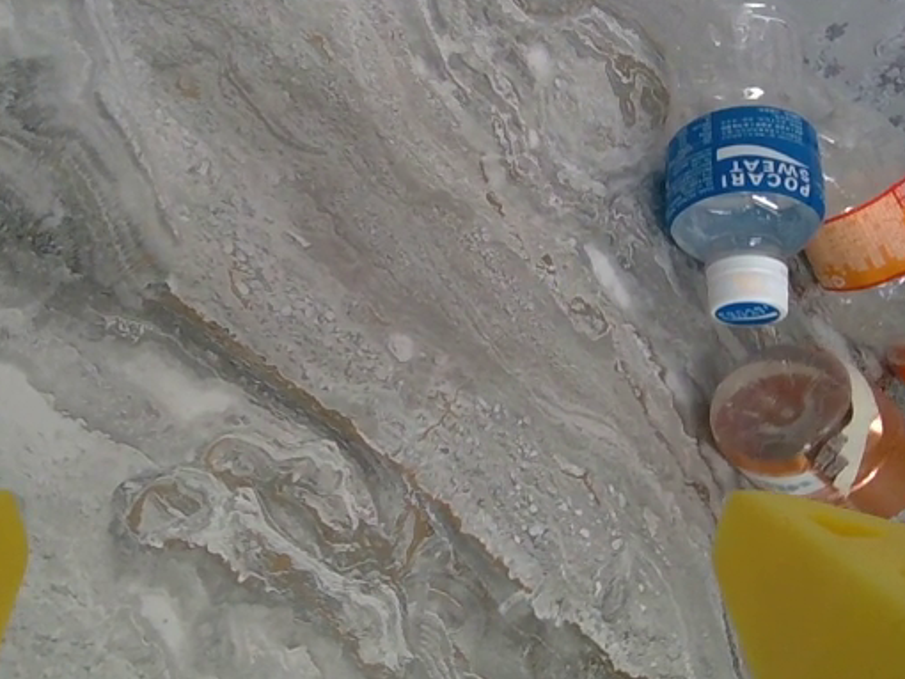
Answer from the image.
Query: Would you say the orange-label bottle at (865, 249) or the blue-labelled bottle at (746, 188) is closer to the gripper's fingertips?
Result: the blue-labelled bottle
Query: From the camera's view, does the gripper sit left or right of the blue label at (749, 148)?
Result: left
